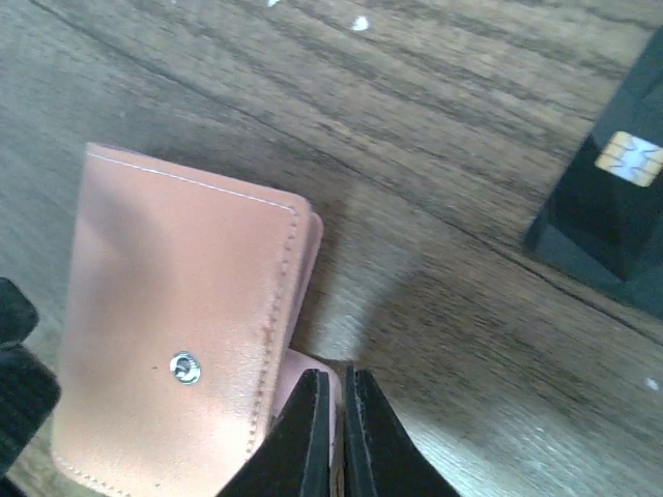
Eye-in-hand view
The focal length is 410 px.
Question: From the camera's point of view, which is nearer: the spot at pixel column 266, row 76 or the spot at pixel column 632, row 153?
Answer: The spot at pixel column 632, row 153

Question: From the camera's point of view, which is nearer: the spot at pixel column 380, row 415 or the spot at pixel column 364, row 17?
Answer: The spot at pixel column 380, row 415

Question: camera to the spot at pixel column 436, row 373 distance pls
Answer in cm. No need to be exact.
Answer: 11 cm

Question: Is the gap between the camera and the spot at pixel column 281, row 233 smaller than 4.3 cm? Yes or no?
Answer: No

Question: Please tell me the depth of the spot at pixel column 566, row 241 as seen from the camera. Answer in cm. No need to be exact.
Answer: 9 cm

